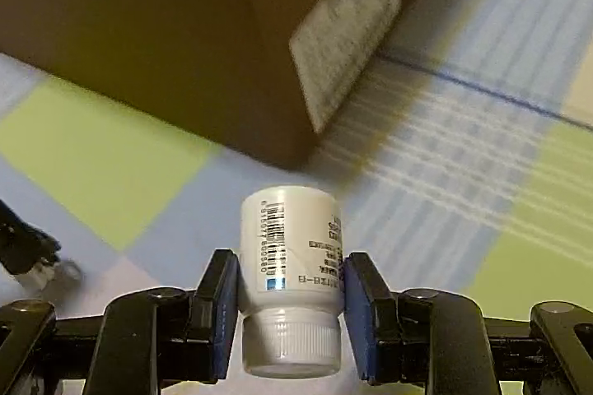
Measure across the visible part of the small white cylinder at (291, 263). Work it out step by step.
Physical span ≈ 4.4 cm
Opposite edges: (291, 186), (291, 378)
Span in pixels = 378 − 186 = 192 px
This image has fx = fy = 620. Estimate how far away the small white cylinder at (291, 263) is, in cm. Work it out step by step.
Distance = focal length × physical span / span in pixels = 620 × 4.4 / 192 = 14.2 cm
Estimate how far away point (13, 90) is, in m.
0.387
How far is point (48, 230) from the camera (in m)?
0.304
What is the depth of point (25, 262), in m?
0.252
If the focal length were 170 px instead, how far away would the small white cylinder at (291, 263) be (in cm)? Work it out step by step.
Distance = focal length × physical span / span in pixels = 170 × 4.4 / 192 = 3.9 cm
